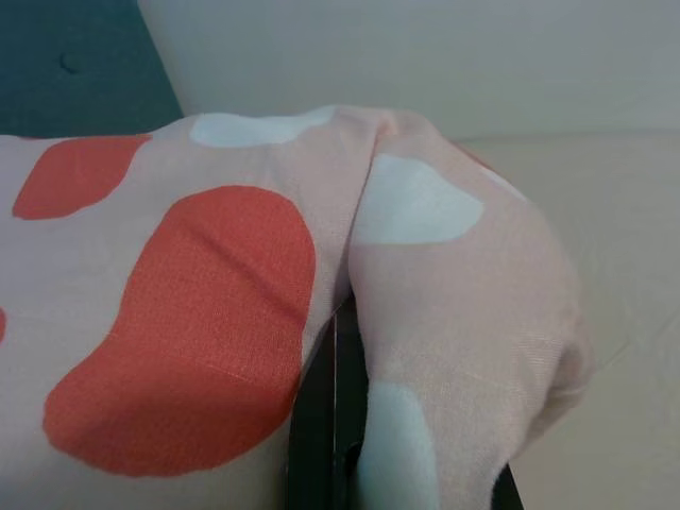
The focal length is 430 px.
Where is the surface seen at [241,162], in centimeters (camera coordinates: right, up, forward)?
(-2.9, 2.4, 11.9)

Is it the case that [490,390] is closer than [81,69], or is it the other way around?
[490,390]

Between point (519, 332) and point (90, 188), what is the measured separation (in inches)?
4.55

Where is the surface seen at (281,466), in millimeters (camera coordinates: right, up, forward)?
(-12, -39, 77)

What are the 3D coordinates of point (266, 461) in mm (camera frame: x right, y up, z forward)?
(-14, -38, 77)

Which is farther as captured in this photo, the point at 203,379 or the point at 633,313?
the point at 633,313

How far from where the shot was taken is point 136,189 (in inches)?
4.57

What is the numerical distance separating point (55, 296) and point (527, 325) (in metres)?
0.097

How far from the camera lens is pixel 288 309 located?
9.3 cm

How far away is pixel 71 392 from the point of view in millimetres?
76

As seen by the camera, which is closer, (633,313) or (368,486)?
(368,486)

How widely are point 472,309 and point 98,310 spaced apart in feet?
0.246

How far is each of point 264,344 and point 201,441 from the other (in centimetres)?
2.1

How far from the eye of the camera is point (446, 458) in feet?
0.196

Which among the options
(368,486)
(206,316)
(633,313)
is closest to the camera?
(368,486)

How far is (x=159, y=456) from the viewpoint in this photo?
73mm

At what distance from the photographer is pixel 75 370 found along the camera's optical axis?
79 millimetres

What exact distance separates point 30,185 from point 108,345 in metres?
0.073

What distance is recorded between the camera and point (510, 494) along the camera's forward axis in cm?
6.1

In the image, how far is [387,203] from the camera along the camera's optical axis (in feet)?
0.341

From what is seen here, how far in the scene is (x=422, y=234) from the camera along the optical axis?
3.70 inches

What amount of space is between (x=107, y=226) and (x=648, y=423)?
1.626 ft

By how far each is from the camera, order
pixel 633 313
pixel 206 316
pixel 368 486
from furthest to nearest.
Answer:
pixel 633 313 > pixel 206 316 > pixel 368 486
